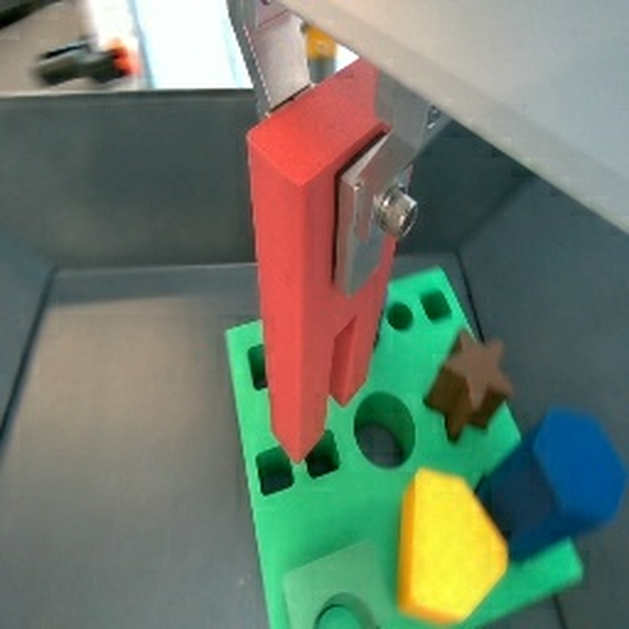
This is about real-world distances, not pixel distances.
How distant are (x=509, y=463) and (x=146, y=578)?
0.956 ft

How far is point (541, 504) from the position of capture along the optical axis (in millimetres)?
221

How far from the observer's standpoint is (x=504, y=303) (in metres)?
0.41

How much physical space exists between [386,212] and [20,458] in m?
0.40

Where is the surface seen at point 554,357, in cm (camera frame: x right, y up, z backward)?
(23.4, -3.1, -36.1)

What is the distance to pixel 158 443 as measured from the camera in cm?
36.7

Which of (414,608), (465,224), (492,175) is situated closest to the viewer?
(414,608)

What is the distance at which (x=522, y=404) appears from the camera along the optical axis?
1.226ft

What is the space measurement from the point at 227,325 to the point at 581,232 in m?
0.37

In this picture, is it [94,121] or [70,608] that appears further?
[94,121]

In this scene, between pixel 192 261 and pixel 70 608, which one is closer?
pixel 70 608

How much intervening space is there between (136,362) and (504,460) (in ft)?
1.15

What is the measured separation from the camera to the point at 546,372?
0.36 metres

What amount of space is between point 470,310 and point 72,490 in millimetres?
433

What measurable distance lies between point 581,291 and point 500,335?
0.08 metres

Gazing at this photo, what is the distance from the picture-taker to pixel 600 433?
22.2cm

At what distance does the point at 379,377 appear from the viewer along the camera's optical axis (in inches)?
13.72

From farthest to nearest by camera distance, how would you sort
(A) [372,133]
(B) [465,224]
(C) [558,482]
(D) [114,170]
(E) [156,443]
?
1. (B) [465,224]
2. (D) [114,170]
3. (E) [156,443]
4. (C) [558,482]
5. (A) [372,133]

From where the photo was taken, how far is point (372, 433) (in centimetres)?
37.3

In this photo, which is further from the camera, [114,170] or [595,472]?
[114,170]

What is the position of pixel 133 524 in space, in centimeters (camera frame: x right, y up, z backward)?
(-15.3, -13.9, -33.5)

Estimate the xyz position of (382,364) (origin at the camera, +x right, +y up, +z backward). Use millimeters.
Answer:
(69, -35, -354)

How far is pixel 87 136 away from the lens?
1.230 ft
